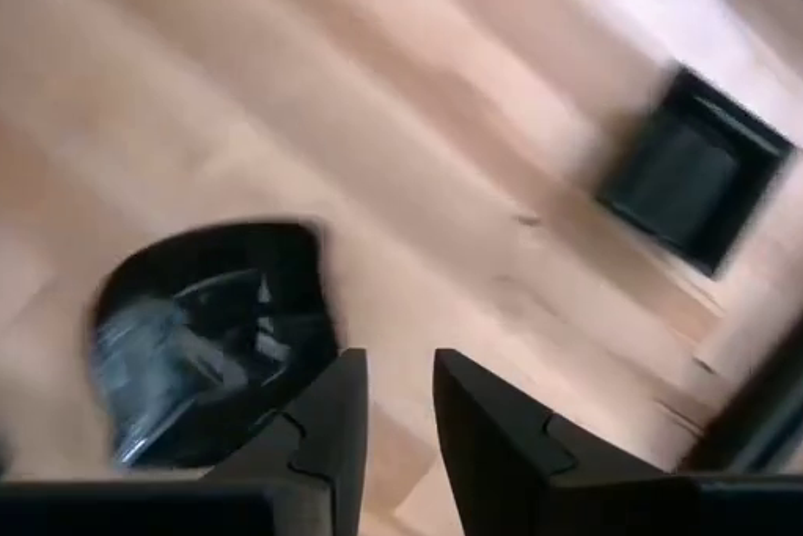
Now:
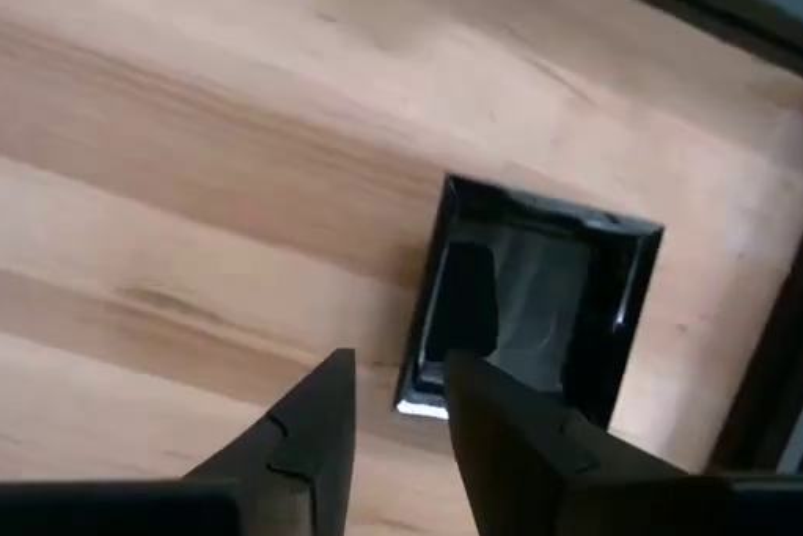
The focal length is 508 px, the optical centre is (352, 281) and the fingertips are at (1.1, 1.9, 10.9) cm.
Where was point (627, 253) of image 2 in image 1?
[771, 168]
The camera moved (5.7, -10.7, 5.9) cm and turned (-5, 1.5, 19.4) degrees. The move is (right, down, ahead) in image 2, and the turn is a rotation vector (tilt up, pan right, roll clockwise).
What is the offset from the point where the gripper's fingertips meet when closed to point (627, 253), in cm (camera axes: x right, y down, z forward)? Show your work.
In image 1: (771, 168)
Lens distortion: small
Without the rotation = (771, 168) rotated by (5, -1.5, -19.4) degrees = (694, -10)
Parallax in y = -10 - 253 = -263 px
Pixels from centre = -10 - 281 = -291 px
Depth = (focal length * move down - pixels from centre * move ahead) / parallax = (508 * (-10.7) - (-291) * 5.9) / (-263) = (-5435.6 - (-1716.9)) / (-263) = -3718.7 / (-263) = 14.1 cm
Right of the camera = (x - centre x) * depth / focal length = (627 - 352) * 14.1 / 508 = 7.6 cm
Down from the camera = (y - centre y) * depth / focal length = (253 - 281) * 14.1 / 508 = -0.8 cm
Offset = (right, down, depth) - fingertips = (7.6, -0.8, 14.1) - (1.1, 1.9, 10.9) = (6.5, -2.7, 3.2) cm
Would closing now pinch that exact spot? no
